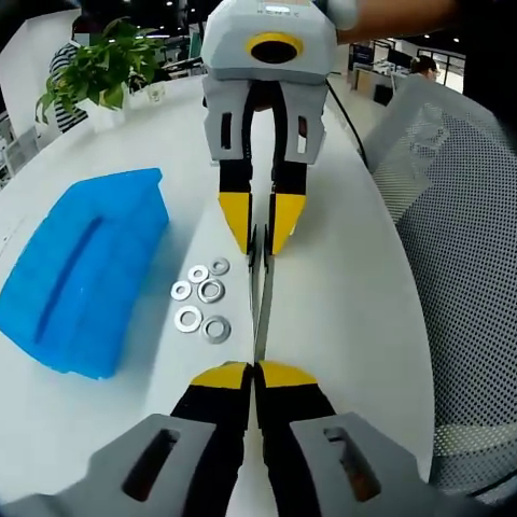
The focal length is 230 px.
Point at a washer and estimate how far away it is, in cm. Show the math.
Pixel: (214, 320)
Edges: (205, 339), (225, 319)
Size in pixels = sqrt((225 - 205)^2 + (339 - 319)^2) = 28 px
True size ≈ 1.8 cm
Distance from the camera = focal length * true size / size in pixels = 230 * 1.8 / 28 = 14.8 cm
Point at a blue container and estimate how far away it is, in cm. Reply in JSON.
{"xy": [70, 290], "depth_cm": 15.8}
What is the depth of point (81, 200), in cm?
18.8
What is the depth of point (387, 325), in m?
0.13
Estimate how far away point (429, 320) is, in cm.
15.5
